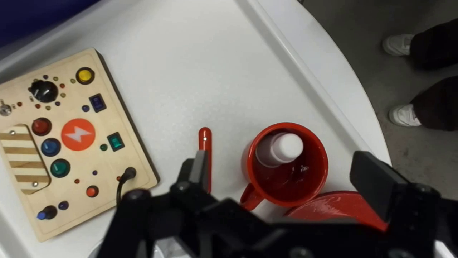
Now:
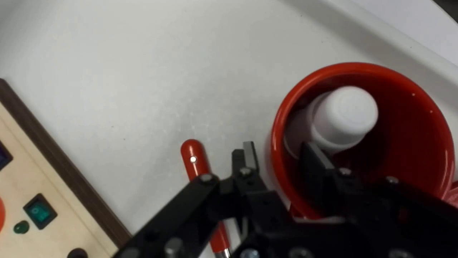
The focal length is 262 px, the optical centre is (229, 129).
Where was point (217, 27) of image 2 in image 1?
[239, 68]
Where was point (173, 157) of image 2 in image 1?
[193, 133]
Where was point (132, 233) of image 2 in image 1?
[157, 169]
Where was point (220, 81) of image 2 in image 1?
[232, 99]
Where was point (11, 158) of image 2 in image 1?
[105, 107]
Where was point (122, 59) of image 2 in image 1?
[178, 68]
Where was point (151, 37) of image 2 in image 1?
[199, 61]
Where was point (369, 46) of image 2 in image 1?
[315, 107]
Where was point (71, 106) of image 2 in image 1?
[141, 86]
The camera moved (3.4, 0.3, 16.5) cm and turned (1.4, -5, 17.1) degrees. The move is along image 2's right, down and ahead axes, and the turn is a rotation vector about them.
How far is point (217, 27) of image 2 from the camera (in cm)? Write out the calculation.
Same point in image 1: (239, 68)
Lens distortion: small
With the camera's turn undone = (239, 68) rotated by (-1.4, 5, -17.1) degrees = (244, 71)
Disparity in y = 71 - 27 = 44 px
Pixels from centre = 71 - 129 = -58 px
Depth = (focal length * move down - pixels from centre * move ahead) / disparity = (262 * 0.3 - (-58) * 16.5) / 44 = (78.6 - (-957)) / 44 = 1035.6 / 44 = 23.5 cm
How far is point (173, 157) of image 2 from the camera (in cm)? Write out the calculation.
Same point in image 1: (193, 133)
Lens distortion: small
With the camera's turn undone = (193, 133) rotated by (-1.4, 5, -17.1) degrees = (219, 146)
Disparity in x = 219 - 173 = 46 px
Pixels from centre = 219 - 229 = -10 px
Depth = (focal length * move right - pixels from centre * move ahead) / disparity = (262 * 3.4 - (-10) * 16.5) / 46 = (890.8 - (-165)) / 46 = 1055.8 / 46 = 23.0 cm
